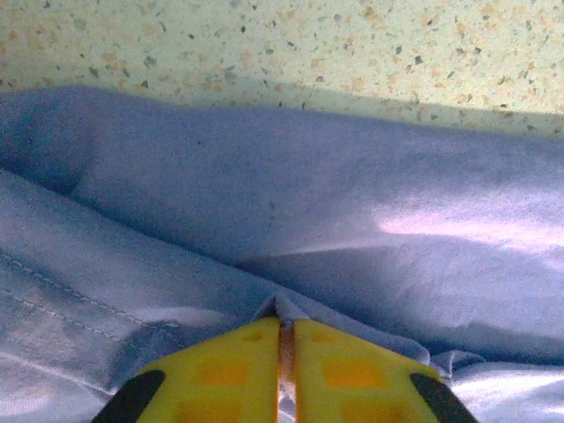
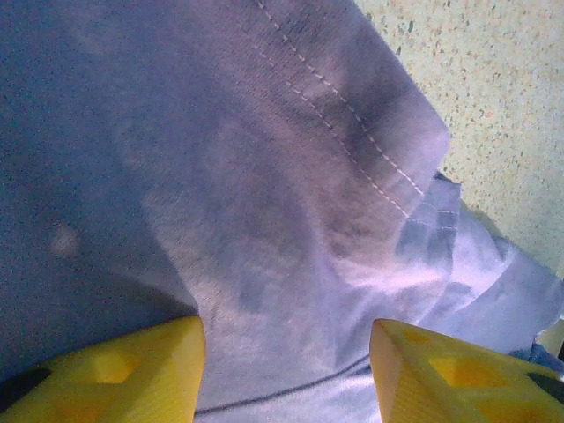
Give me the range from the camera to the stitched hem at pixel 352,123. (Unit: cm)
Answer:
11.5 centimetres
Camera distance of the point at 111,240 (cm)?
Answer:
8.1 centimetres
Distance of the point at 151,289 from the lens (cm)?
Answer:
8.9 centimetres
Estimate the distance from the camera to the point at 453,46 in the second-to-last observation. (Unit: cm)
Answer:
11.1 centimetres
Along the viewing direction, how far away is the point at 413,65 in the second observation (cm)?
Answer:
14.7 centimetres
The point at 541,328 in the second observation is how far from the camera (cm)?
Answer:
40.2 centimetres
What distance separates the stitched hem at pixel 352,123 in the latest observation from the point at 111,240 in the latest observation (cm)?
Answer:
8.2 centimetres
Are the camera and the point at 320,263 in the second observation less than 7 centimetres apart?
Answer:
no
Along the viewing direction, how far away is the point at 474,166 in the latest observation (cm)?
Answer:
20.6 centimetres
